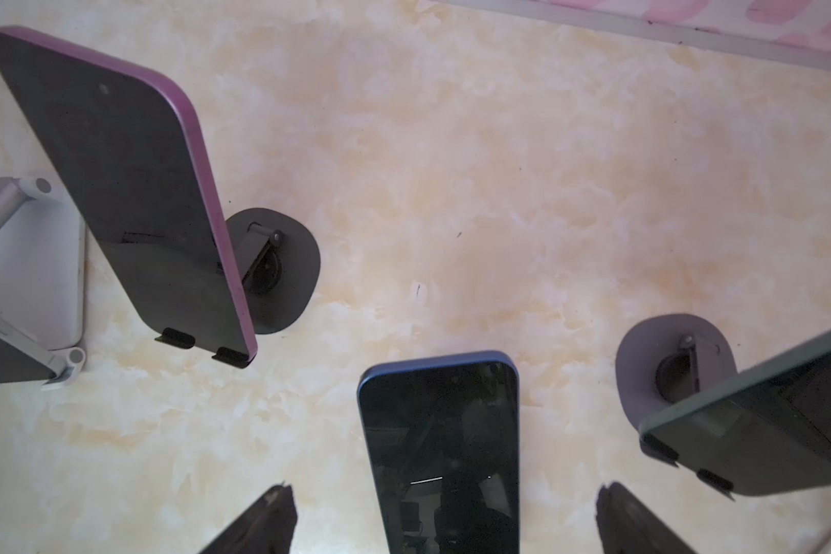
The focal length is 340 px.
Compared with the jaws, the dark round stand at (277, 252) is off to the left.
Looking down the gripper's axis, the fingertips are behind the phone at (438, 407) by 5.7 cm.
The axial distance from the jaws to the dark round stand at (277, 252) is 17.6 cm.
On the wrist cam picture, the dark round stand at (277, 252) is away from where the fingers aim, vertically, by 1.0 cm up.
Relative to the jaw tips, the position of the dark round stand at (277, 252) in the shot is higher.
